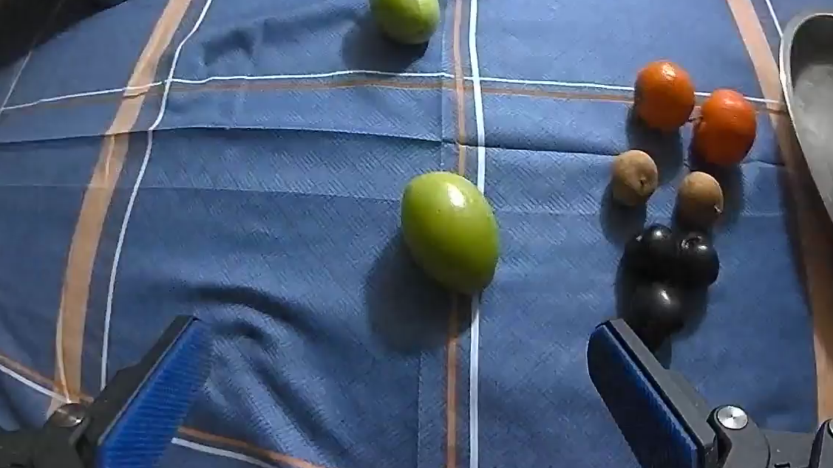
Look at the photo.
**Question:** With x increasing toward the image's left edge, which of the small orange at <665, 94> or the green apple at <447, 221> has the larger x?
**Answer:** the green apple

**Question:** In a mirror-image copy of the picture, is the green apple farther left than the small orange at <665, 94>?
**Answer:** no

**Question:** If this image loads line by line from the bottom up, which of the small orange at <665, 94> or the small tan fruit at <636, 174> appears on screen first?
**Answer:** the small tan fruit

